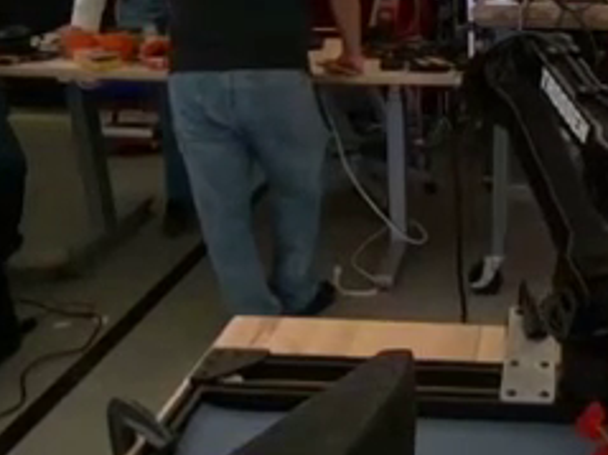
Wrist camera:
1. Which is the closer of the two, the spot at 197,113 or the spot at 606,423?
The spot at 606,423
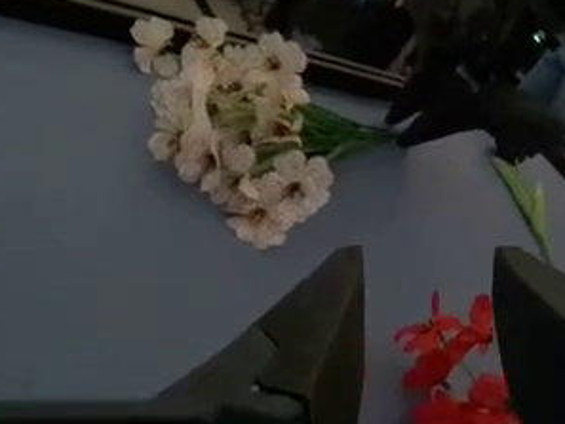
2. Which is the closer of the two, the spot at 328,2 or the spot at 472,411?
The spot at 472,411
